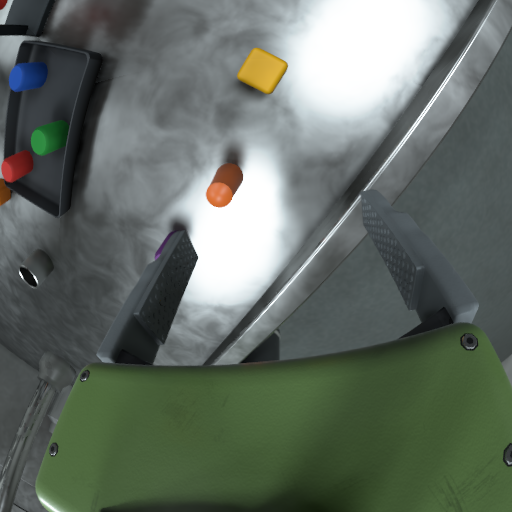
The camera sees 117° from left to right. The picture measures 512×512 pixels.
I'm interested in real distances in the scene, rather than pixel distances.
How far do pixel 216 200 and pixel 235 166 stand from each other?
0.057m

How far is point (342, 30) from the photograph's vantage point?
0.516 feet

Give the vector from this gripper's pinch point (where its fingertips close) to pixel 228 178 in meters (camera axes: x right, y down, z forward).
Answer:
(-0.035, -0.052, 0.073)

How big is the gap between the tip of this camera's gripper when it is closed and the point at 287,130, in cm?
13.4

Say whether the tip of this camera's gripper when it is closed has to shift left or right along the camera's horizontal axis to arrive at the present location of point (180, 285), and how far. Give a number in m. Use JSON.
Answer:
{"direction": "left", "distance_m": 0.051}

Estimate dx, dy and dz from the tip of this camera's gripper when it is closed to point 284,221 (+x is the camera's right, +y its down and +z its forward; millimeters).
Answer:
(22, -22, 139)

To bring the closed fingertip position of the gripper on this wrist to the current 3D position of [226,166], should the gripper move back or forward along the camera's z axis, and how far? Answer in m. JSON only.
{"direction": "forward", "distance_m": 0.095}

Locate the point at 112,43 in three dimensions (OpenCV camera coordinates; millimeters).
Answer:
(-153, -226, 167)

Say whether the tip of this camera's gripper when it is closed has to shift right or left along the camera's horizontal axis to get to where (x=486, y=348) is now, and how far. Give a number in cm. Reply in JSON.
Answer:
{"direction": "right", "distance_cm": 3.5}

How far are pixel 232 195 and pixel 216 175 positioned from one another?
3.2cm

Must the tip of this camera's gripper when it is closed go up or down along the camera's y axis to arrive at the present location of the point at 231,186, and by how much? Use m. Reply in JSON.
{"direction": "up", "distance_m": 0.043}

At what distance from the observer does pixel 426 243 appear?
0.078 m

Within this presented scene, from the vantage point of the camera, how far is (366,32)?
154mm

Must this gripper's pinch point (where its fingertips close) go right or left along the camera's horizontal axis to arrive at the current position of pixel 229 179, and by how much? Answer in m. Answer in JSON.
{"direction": "left", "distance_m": 0.034}

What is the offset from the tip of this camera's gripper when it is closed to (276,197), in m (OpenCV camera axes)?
(0.012, -0.046, 0.122)

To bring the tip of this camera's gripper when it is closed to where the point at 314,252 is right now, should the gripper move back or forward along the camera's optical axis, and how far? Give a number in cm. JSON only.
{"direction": "forward", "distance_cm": 11.9}

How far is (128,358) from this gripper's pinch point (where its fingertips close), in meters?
0.103

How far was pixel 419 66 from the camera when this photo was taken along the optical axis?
0.537ft

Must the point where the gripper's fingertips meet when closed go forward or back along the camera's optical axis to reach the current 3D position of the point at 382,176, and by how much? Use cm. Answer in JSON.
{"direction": "forward", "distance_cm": 6.3}

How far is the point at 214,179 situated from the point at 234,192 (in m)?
0.022
